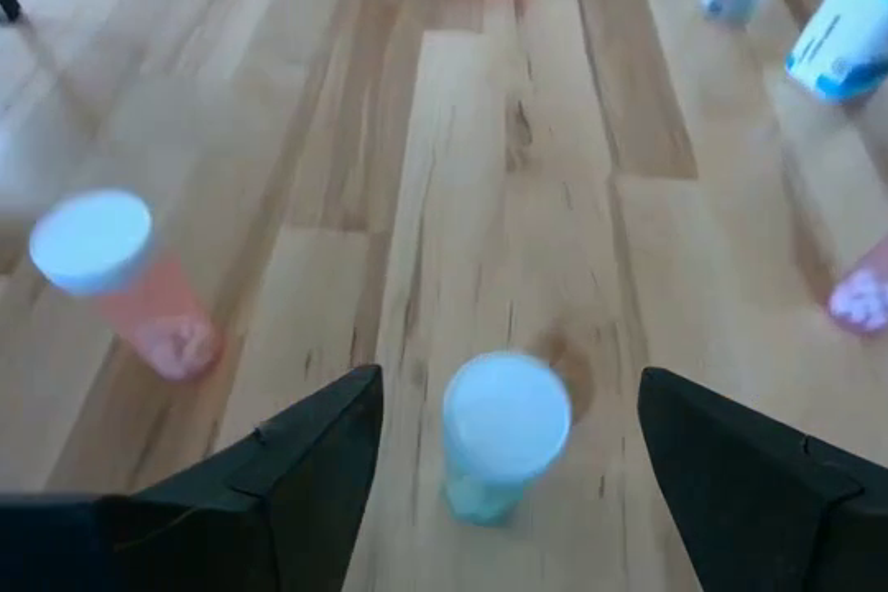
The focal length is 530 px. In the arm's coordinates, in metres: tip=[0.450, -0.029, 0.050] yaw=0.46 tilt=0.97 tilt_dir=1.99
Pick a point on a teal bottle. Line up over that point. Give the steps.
Teal bottle: pixel (504, 431)
Where the gripper would land: (522, 393)
Gap right in the picture ≈ -0.004 m
Gap up in the picture ≈ -0.008 m
Picture right, in the arm's axes = (cos(yaw), sin(yaw)) = (cos(0.46), sin(0.46)) = (0.896, 0.444)
Picture up, in the arm's axes = (-sin(yaw), cos(yaw)) = (-0.444, 0.896)
Move = gap right · picture right + gap up · picture up = -0.004 · (0.896, 0.444) + (-0.008) · (-0.444, 0.896) = (0.000, -0.009) m
New position = tip + move = (0.450, -0.029) + (0.000, -0.009) = (0.450, -0.038) m
Length of the move = √(0.000² + (-0.009)²) = 0.009 m
Already lined up (within 0.02 m)? 0.009 < 0.02, so yes
